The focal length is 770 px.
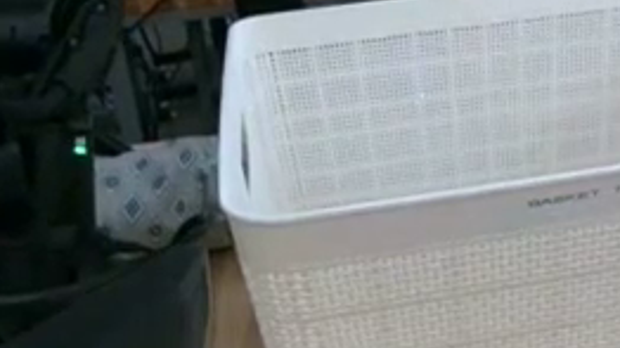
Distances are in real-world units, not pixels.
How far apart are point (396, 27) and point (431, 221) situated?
0.945ft

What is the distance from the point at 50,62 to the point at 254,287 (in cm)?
15.9

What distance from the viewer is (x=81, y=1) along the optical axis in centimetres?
40.1

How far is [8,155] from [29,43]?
0.185ft

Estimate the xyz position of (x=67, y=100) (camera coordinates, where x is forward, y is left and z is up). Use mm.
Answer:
(381, 115, 35)

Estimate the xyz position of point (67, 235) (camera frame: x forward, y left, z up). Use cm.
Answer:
(39.3, 11.8, -3.0)

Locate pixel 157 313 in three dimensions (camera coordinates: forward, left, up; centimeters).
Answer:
(8.8, 1.7, -1.5)

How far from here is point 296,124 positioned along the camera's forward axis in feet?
1.851

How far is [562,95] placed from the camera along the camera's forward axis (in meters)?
0.573

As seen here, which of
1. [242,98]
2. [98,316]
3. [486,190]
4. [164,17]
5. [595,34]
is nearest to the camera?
[98,316]

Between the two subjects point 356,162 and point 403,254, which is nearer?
point 403,254

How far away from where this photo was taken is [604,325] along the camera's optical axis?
0.322m

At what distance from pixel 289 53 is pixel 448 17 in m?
0.117

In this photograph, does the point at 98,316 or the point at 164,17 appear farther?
the point at 164,17

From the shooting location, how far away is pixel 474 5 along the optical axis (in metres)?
0.545

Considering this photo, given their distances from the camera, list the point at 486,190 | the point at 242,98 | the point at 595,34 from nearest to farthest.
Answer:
1. the point at 486,190
2. the point at 242,98
3. the point at 595,34

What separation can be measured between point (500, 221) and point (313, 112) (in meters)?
0.289

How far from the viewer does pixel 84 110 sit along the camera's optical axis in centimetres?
39.4

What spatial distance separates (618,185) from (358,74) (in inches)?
11.52

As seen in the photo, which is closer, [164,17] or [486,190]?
[486,190]

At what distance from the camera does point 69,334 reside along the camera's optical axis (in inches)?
3.12

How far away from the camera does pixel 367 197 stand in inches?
23.28

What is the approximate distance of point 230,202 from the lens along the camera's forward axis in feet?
0.967
